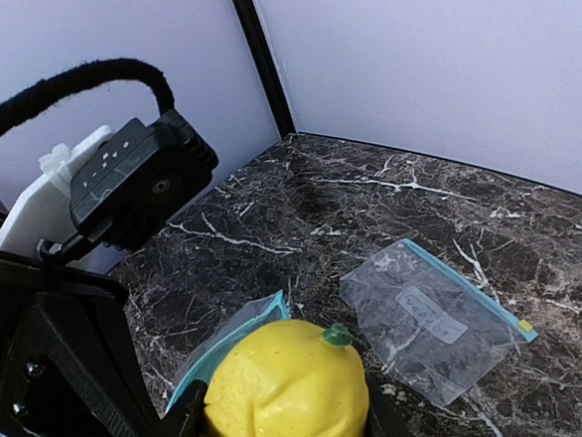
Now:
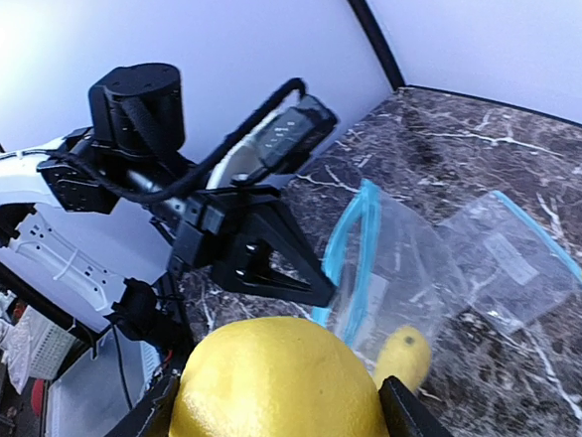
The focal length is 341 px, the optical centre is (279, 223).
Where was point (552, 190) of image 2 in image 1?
[469, 235]
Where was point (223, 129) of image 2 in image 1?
hidden
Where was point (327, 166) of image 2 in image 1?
[203, 214]
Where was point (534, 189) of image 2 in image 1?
[449, 235]
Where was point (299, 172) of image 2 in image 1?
[170, 220]
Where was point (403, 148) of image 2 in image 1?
[292, 195]
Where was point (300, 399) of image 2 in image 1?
moved
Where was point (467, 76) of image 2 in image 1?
[365, 122]
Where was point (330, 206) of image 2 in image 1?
[204, 259]
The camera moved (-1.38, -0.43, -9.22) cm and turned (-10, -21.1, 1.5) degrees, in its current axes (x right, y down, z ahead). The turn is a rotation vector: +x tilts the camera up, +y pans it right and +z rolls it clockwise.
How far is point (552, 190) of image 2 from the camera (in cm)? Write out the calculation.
Match in image 1: (469, 235)
Lens distortion: too large to triangulate
Depth ~ 35.9 cm
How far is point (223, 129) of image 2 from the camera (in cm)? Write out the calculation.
Match in image 1: hidden, so can't triangulate
Depth ~ 68.8 cm
